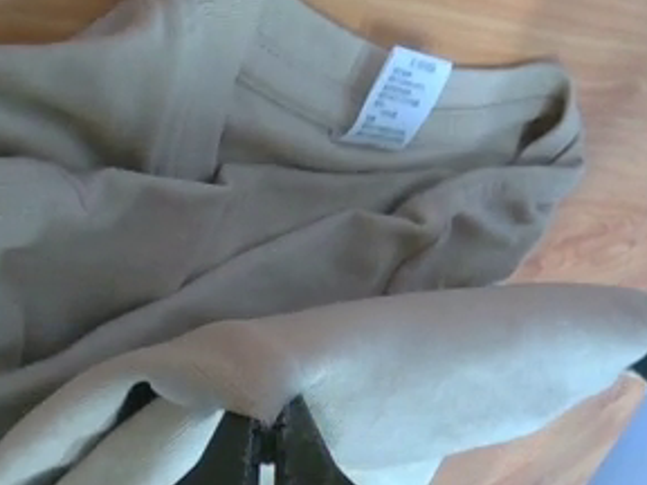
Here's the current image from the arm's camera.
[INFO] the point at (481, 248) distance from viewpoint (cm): 32
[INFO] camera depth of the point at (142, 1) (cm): 17
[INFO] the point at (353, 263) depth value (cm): 27
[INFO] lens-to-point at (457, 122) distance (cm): 28
